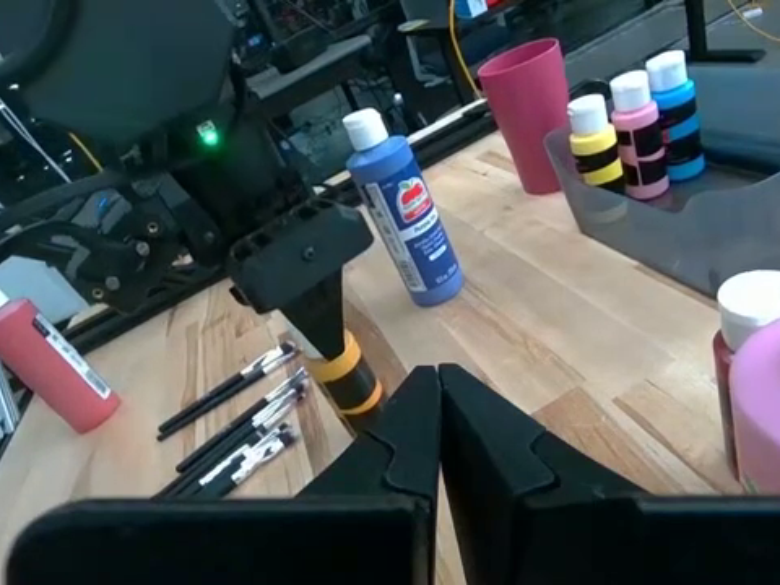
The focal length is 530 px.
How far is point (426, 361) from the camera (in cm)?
39.4
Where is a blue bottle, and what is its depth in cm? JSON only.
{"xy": [381, 163], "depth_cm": 38.5}
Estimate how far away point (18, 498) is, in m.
0.468
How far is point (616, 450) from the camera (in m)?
0.271
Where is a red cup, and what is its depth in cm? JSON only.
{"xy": [522, 78], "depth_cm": 46.3}
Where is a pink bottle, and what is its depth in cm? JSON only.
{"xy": [13, 330], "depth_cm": 45.7}
